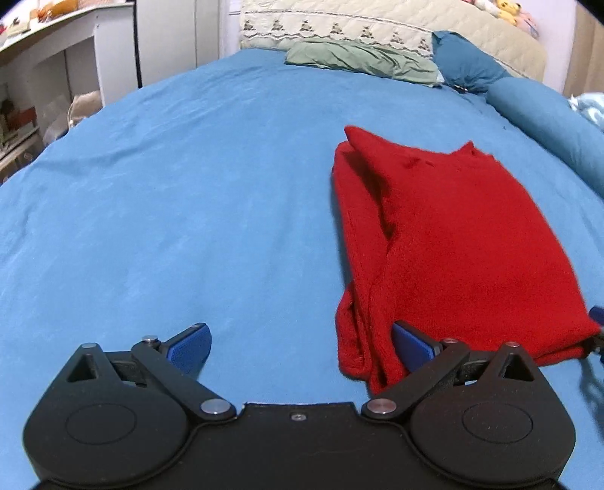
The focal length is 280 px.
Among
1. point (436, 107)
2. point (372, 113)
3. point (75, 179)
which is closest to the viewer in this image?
point (75, 179)

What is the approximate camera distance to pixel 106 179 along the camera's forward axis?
240 mm

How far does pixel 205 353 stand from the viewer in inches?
4.99

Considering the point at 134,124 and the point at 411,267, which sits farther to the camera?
the point at 134,124

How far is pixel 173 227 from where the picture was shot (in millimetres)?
194

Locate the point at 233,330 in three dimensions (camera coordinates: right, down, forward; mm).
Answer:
(-33, 35, 140)

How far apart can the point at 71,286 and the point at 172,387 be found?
143 mm

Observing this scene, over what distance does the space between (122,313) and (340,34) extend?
4.802ft

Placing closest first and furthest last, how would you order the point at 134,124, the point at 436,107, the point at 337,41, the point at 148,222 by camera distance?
the point at 148,222, the point at 134,124, the point at 436,107, the point at 337,41

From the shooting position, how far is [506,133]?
1.776 ft

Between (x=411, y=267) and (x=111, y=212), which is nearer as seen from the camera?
(x=411, y=267)

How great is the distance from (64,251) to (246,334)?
167 millimetres

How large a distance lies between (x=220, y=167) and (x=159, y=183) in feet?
0.203

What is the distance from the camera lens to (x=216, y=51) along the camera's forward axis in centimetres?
121.0

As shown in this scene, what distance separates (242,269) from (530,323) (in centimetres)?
19.0

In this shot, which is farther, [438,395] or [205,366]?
[205,366]

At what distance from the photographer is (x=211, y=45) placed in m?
1.142

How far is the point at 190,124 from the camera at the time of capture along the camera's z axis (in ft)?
1.128

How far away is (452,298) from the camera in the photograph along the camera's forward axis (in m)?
0.146

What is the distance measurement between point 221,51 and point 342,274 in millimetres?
1690

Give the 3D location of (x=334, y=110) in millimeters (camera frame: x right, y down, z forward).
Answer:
(63, -258, 422)

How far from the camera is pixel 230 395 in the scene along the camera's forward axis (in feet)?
0.381

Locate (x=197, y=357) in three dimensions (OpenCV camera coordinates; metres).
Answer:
(-0.046, 0.043, 0.120)
